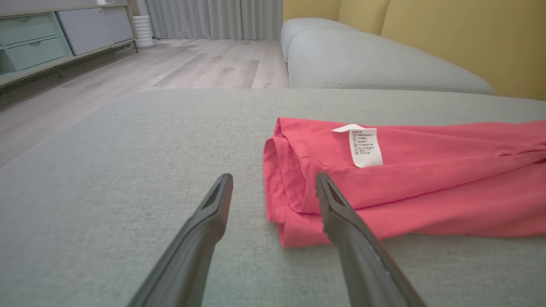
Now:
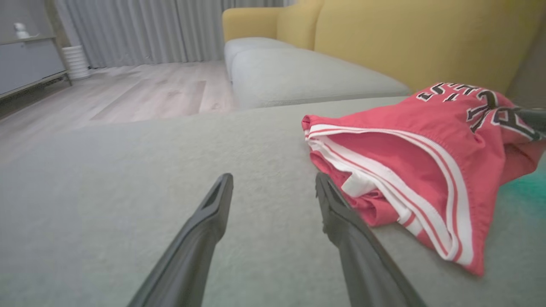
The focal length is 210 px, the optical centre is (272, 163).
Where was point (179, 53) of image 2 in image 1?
[236, 30]
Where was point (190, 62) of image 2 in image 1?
[245, 40]
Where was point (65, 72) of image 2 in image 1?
[134, 40]
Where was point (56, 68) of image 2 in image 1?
[127, 35]
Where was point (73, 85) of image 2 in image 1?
[139, 52]
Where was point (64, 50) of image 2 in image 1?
[134, 18]
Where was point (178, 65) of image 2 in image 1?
[234, 42]
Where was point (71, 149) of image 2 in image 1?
[158, 105]
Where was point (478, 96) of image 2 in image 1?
out of view
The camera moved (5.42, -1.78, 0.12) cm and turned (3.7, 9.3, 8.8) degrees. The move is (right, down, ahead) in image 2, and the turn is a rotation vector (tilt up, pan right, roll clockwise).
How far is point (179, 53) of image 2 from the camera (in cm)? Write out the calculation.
In image 1: (236, 30)
Lens distortion: small
Without the rotation = (236, 30) rotated by (-3.7, -9.3, -8.8) degrees = (182, 52)
Shift in x = 182 - 179 = 3 px, too small to triangulate
Depth ~ 306.6 cm
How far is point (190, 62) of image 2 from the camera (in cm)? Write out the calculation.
In image 1: (245, 40)
Lens distortion: small
Without the rotation = (245, 40) rotated by (-3.7, -9.3, -8.8) degrees = (193, 61)
Shift in x = 193 - 190 = 3 px, too small to triangulate
Depth ~ 308.4 cm
